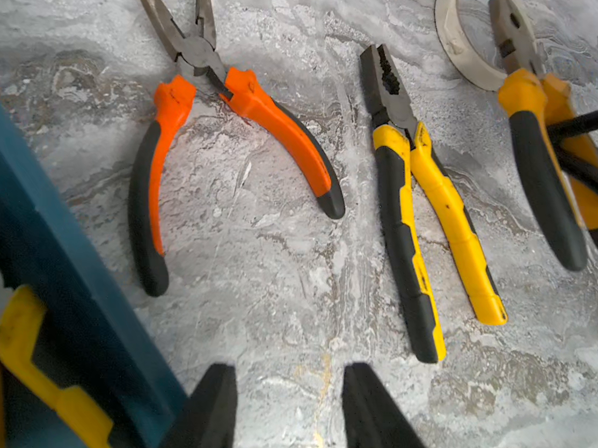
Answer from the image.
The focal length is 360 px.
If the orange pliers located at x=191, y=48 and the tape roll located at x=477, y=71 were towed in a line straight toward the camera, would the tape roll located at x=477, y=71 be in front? No.
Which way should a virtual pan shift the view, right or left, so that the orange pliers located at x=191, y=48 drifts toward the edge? Right.
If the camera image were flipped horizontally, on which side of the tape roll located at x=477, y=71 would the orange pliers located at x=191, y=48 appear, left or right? Right.
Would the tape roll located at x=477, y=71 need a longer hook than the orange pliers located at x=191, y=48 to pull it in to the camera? Yes.
